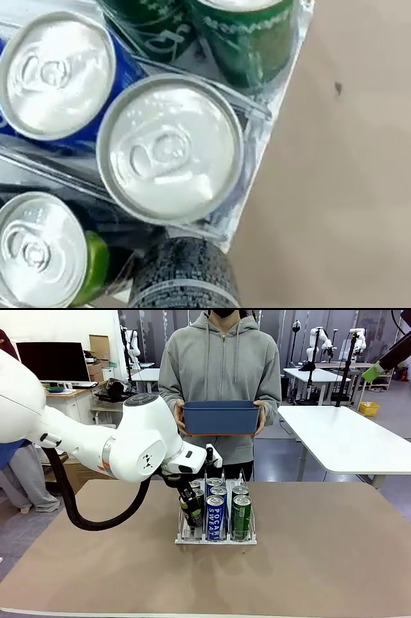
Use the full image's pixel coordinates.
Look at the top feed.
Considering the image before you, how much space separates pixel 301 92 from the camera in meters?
0.29

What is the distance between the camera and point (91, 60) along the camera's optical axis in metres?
0.16

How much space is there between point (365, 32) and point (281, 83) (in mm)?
75

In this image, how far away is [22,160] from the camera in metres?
0.30

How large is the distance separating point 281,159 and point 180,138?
148 millimetres

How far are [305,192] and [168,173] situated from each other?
0.15 metres

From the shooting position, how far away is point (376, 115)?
28.3 centimetres

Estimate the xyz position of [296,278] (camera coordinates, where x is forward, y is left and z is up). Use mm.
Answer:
(278, -61, -81)

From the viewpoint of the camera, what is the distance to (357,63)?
0.29 m

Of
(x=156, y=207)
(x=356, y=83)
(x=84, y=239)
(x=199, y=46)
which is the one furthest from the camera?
(x=356, y=83)

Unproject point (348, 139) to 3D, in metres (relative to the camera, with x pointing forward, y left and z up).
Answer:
(0.283, -0.096, 0.011)

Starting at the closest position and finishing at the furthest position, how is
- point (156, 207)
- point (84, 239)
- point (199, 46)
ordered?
point (156, 207) < point (84, 239) < point (199, 46)

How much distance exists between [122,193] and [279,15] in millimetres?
90

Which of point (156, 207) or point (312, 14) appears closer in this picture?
point (156, 207)

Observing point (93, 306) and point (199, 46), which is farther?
point (93, 306)

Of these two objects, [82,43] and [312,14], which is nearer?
[82,43]

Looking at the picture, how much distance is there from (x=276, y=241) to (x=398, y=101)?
0.422ft

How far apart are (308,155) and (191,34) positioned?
11.0 cm

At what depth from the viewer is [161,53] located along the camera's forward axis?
253 millimetres

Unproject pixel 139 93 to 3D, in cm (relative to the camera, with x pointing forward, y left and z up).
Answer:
(15.5, 2.3, 2.2)

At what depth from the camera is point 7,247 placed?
0.568 ft

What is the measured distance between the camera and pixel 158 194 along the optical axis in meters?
0.15

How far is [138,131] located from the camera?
0.15 m
